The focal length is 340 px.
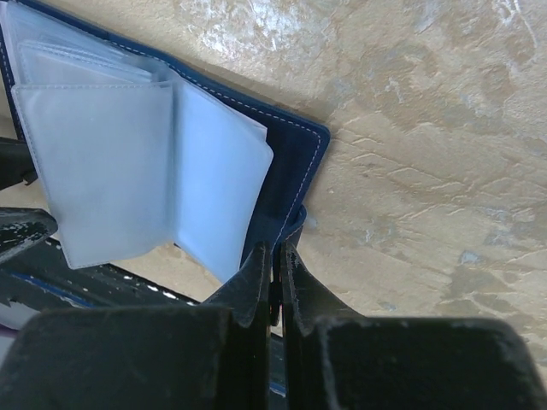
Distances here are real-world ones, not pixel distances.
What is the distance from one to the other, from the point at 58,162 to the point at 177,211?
0.195 ft

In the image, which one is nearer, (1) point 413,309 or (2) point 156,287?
(1) point 413,309

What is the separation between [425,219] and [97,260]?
15.8 cm

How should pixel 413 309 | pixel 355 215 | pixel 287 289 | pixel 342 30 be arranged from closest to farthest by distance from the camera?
pixel 287 289, pixel 342 30, pixel 355 215, pixel 413 309

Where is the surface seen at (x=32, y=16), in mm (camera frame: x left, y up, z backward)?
(102, 80, -137)

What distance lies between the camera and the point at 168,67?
0.451 feet

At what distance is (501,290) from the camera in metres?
0.160

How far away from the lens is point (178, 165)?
6.18 inches

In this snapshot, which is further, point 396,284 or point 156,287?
point 156,287

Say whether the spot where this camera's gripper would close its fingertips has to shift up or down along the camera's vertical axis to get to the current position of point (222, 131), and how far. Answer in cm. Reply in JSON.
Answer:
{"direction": "up", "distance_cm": 4.9}

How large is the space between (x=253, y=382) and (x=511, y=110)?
12.0 cm

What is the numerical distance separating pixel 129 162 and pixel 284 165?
2.61 inches

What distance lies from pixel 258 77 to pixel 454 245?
11.4cm

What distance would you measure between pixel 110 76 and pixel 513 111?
0.484 feet

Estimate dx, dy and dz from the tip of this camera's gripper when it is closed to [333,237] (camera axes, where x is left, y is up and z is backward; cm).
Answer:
(-2.8, 0.4, -2.1)

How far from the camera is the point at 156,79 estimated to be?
5.31 inches

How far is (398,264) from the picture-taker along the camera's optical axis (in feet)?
0.553

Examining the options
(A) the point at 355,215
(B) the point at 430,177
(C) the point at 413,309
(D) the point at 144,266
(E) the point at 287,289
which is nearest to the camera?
(E) the point at 287,289

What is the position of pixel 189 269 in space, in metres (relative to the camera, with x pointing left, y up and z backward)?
(0.060, -0.039, -0.221)

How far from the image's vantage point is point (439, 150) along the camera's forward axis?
0.130 meters

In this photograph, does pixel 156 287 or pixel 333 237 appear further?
pixel 156 287

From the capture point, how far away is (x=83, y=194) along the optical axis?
141 mm

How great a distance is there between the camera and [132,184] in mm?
150

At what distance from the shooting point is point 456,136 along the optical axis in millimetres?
125

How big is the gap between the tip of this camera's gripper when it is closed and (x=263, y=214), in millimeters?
21

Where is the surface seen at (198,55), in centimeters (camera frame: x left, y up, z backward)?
(3.3, 6.3, -13.6)

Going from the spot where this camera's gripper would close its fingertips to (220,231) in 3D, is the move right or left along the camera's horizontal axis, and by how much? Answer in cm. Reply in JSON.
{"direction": "left", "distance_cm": 2.7}
